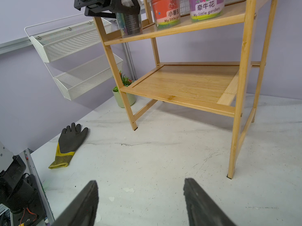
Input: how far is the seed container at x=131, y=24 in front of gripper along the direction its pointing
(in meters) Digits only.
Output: 0.302
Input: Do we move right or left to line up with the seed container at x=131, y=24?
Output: left
